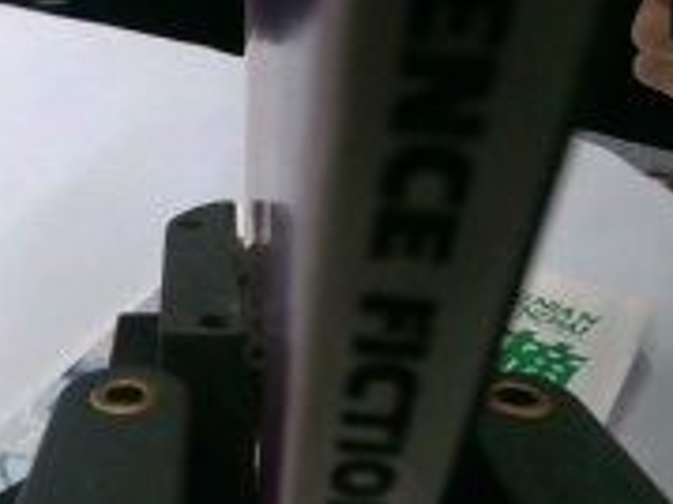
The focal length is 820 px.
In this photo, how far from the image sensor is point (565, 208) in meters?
0.440

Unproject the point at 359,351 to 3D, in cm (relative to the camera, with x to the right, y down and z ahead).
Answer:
(0.1, 0.6, 5.2)

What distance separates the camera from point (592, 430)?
0.076 meters

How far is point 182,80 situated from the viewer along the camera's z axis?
512 millimetres

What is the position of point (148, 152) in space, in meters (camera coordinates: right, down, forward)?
(-0.106, -0.056, 0.451)

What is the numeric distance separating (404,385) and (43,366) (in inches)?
12.03

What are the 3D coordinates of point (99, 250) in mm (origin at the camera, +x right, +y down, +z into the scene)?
(-116, -1, 387)

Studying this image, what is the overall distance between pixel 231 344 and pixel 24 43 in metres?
0.516

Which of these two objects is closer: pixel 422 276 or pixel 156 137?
pixel 422 276

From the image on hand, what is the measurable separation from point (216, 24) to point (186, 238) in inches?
59.69

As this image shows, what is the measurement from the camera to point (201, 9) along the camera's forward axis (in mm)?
1533

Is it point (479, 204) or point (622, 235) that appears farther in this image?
point (622, 235)

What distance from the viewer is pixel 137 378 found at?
7.8 cm

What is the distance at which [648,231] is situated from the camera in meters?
0.433

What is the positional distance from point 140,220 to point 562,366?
0.209m

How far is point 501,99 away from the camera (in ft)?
0.141

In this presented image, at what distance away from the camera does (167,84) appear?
1.666 ft

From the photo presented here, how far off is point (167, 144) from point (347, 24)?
43.2 cm

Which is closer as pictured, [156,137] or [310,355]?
[310,355]

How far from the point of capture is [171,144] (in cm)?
45.9
